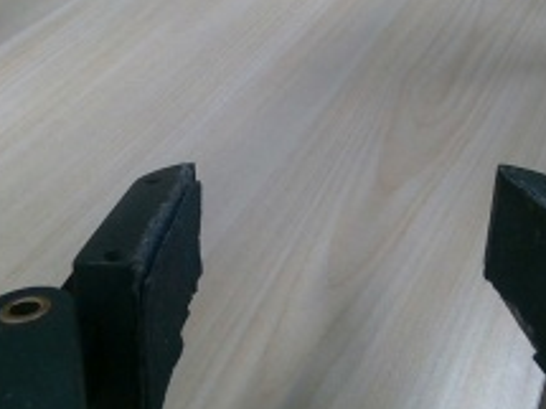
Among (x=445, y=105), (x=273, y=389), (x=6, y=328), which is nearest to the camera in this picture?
(x=6, y=328)

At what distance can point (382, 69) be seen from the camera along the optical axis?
0.754ft

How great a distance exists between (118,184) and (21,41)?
8.4 centimetres

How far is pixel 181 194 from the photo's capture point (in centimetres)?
9.2

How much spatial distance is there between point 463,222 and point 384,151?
3.9 centimetres

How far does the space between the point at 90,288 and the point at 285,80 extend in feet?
0.54

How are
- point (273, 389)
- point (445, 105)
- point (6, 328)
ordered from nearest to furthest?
point (6, 328), point (273, 389), point (445, 105)

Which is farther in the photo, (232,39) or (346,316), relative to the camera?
(232,39)

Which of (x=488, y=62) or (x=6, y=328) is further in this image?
(x=488, y=62)

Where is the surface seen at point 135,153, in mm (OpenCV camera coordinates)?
(-48, -18, 194)

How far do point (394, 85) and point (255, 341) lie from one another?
0.12m

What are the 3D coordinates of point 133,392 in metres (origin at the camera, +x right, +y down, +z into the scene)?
(-0.018, 0.025, 0.075)

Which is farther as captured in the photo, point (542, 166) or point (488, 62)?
point (488, 62)

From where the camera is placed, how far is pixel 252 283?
0.17 metres

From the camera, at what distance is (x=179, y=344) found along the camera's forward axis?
91 millimetres

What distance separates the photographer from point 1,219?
175 millimetres

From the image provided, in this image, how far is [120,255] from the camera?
74 millimetres

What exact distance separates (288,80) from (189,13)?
2.29 inches

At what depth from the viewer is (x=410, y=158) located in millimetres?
202

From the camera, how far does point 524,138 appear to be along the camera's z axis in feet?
0.70

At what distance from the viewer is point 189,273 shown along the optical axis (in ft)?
0.32

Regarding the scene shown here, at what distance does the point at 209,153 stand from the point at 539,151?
128 mm

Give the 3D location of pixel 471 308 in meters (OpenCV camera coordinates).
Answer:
(0.061, 0.032, 0.169)
